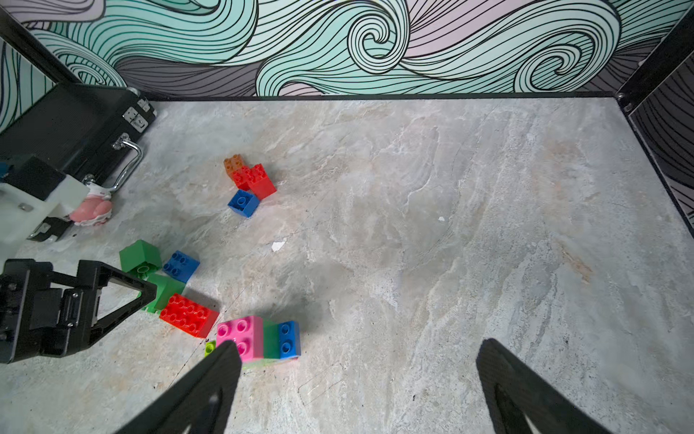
Q1. In this image, is the blue brick @ (181, 266) less than 20 cm from the tips of the fingers? True or false?
A1. False

Q2. In this image, is the small pink brick @ (242, 330) less than 20 cm from the tips of the fingers? True or false?
A2. True

Q3. In this image, is the green brick @ (170, 286) less than 84 cm from the tips of the fingers? True or false?
A3. True

